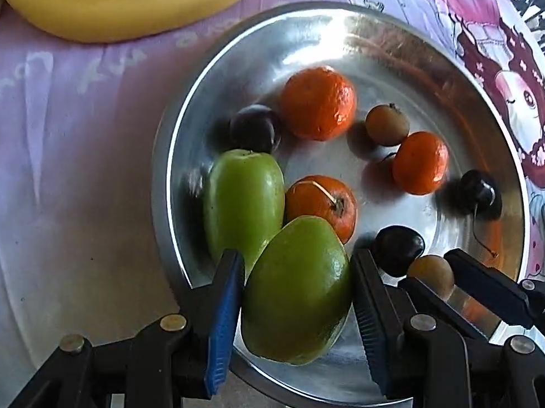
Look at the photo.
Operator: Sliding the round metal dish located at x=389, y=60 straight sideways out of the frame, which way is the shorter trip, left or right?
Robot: right
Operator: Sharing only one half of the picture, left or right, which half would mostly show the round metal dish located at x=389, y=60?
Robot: right
